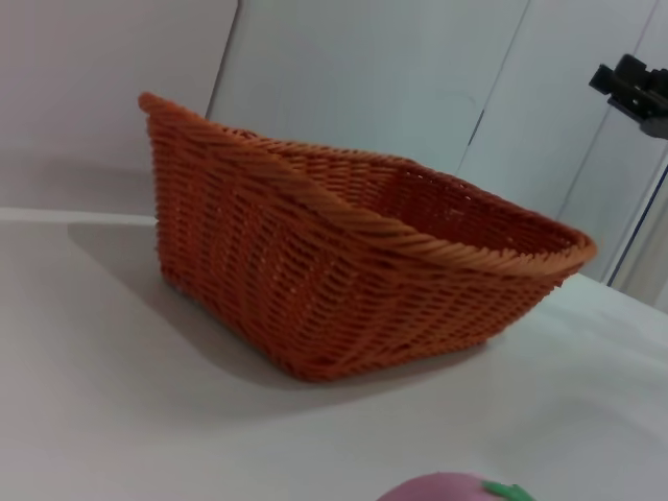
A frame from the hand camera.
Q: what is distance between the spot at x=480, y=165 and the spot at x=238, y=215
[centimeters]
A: about 56.7 cm
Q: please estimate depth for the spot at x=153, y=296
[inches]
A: about 16.6 in
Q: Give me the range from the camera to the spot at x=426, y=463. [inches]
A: about 13.5 in
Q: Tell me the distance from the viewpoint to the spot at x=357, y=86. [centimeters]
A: about 65.0 cm
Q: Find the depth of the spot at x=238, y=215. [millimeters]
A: about 364 mm
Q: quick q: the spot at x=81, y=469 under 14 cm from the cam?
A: nope
